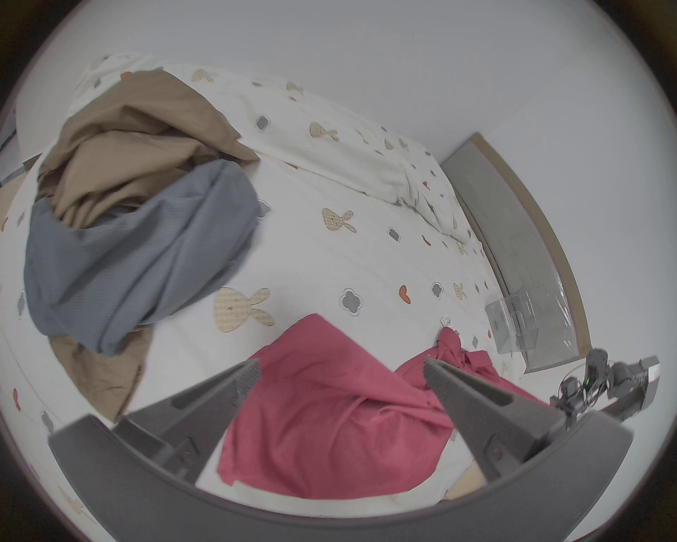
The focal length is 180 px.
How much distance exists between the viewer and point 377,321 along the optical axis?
1.076 feet

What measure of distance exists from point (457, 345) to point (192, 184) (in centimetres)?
55.2

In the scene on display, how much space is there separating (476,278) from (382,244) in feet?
1.795

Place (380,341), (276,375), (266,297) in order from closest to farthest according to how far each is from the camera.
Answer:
(276,375) < (266,297) < (380,341)

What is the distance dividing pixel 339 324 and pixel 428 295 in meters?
0.273

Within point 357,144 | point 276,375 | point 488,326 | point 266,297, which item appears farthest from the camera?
point 488,326

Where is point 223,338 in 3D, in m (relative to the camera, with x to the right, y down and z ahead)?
(-0.146, 0.083, 0.200)

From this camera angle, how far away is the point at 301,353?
0.208 metres

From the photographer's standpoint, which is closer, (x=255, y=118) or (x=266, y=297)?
(x=266, y=297)

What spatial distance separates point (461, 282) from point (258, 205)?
25.75 inches

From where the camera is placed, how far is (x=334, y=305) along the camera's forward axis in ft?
0.984

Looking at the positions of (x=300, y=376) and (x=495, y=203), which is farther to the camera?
(x=495, y=203)

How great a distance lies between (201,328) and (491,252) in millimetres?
1306

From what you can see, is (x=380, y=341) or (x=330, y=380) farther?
(x=380, y=341)

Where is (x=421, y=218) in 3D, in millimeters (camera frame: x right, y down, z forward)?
(298, -192, 608)

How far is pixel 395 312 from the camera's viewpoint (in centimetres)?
35.9

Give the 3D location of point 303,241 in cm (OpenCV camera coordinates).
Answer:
(-6.4, -5.6, 32.4)

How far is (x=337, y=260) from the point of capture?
34.3 centimetres

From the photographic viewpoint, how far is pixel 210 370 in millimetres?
176

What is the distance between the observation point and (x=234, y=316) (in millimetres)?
218

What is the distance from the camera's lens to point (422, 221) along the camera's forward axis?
0.602m

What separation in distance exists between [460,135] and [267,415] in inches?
62.23

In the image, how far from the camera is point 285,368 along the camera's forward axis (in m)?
0.203
